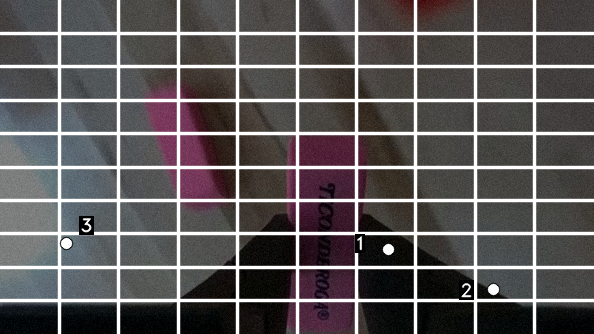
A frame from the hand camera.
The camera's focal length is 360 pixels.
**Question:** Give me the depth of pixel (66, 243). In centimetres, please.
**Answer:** Maybe 19.8 centimetres.

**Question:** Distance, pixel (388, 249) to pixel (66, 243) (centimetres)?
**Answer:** Just about 19.3 centimetres.

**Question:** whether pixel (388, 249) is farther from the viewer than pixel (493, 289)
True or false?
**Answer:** False.

